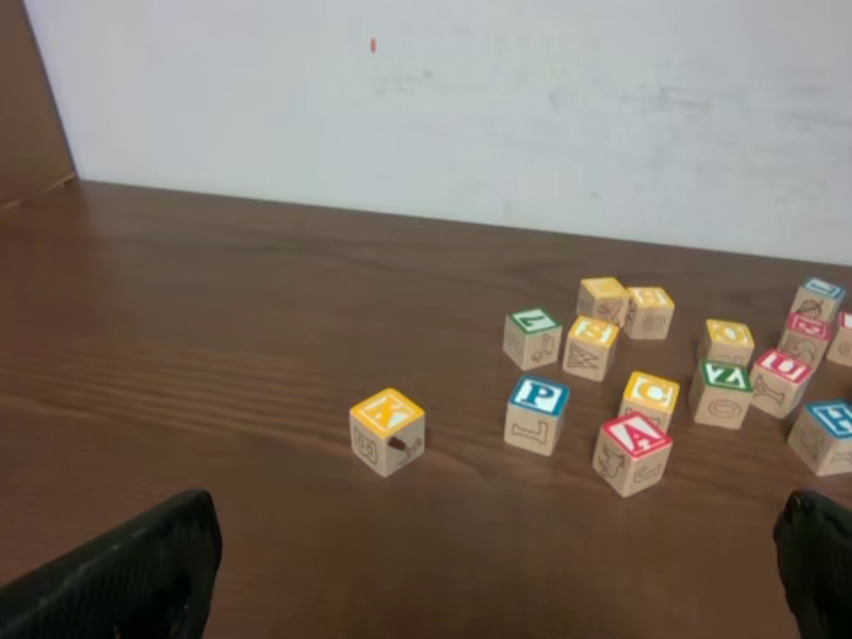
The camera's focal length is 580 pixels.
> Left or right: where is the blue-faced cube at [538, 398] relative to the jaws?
right
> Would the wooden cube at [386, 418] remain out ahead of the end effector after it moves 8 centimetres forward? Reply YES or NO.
YES.
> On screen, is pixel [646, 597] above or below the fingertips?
Below.
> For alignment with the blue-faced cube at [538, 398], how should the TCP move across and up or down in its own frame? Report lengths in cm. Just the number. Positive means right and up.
[2.6, -11.3]
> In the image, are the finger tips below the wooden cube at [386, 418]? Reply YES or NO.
YES.
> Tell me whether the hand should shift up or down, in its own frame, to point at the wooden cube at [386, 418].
down
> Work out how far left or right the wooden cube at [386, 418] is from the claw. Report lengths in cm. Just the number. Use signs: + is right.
-5.7
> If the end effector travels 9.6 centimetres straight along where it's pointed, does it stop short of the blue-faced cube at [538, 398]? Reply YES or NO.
YES.
